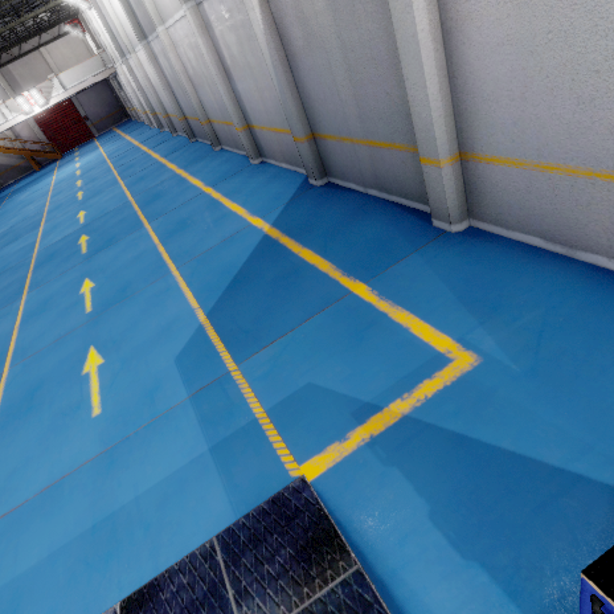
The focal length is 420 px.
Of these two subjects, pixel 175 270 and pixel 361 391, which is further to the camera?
pixel 175 270

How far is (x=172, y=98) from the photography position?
17.9 meters

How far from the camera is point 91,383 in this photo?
6.49 m

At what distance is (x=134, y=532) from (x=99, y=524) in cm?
52

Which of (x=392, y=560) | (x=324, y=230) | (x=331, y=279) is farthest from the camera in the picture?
(x=324, y=230)

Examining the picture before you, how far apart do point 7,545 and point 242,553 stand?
122 inches

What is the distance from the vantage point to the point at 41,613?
371 centimetres

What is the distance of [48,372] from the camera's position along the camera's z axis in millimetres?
7272

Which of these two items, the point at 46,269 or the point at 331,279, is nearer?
the point at 331,279

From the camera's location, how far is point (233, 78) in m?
10.9

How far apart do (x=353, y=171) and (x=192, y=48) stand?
774 cm

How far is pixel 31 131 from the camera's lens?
124 feet

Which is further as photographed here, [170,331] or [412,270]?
[170,331]

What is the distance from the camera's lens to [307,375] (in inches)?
197

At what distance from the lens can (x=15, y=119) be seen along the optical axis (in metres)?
27.8

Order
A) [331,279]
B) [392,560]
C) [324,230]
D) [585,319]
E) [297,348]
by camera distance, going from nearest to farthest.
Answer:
[392,560], [585,319], [297,348], [331,279], [324,230]

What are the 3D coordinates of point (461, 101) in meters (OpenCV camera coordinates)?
(1.75, -2.36, 5.13)

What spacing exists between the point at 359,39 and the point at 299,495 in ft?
19.3

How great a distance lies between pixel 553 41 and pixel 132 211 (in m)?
12.6

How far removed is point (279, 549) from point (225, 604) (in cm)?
57

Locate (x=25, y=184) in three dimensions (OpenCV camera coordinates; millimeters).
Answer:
(-22697, -9838, 32462)

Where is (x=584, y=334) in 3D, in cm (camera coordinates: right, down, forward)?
(256, 26, 420)

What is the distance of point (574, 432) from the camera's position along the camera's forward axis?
11.5ft
